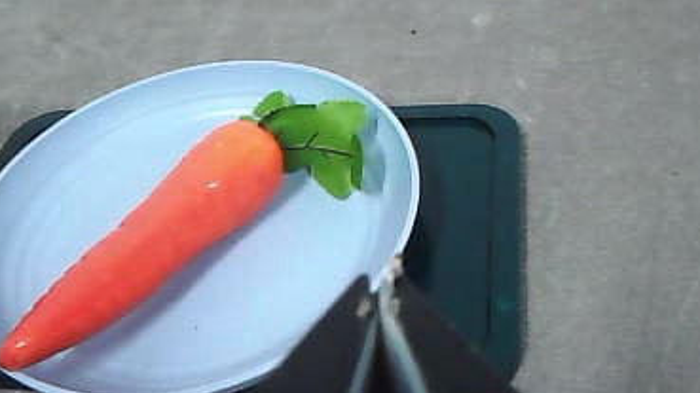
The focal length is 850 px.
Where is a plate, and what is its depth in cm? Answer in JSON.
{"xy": [226, 319], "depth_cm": 34.9}
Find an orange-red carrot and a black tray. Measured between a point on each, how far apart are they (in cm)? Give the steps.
Orange-red carrot: pixel (226, 177), depth ≈ 35.9 cm
Black tray: pixel (463, 253), depth ≈ 36.5 cm
Difference across the image ≈ 10.5 cm
Depth difference = 36.5 − 35.9 = 0.6 cm
Straight-line distance = √(difference across the image² + depth difference²) = √(10.5² + 0.6²) = 10.5 cm
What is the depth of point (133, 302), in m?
0.34
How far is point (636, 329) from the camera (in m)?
0.33
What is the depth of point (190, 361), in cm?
33.7
